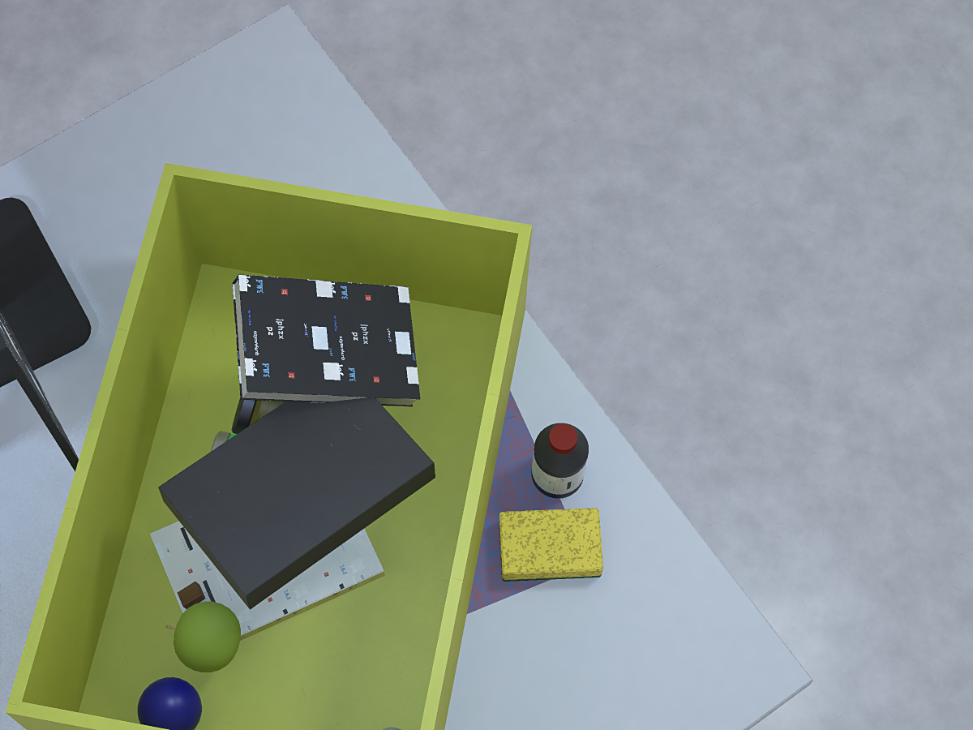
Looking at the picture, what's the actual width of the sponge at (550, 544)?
The sponge at (550, 544): about 0.08 m.

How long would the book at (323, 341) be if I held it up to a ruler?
0.19 m or so.

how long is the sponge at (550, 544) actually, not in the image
It measures roughly 0.11 m.

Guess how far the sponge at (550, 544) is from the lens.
I'd estimate 1.89 m.

